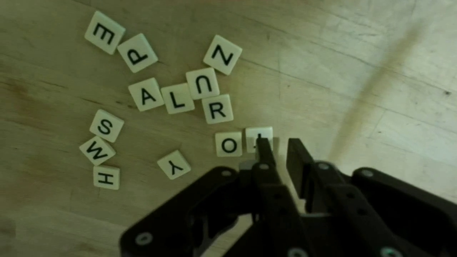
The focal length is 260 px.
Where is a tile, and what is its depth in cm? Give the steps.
Pixel: (105, 31)
Edge pixels: (96, 45), (112, 20)
Apparent size = √((112 - 96)² + (45 - 20)²) = 30 px
Real size ≈ 1.9 cm
Depth = focal length · real size / apparent size = 260 · 1.9 / 30 = 16.5 cm
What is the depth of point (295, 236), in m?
0.07
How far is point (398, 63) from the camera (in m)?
0.17
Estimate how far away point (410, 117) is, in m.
0.18
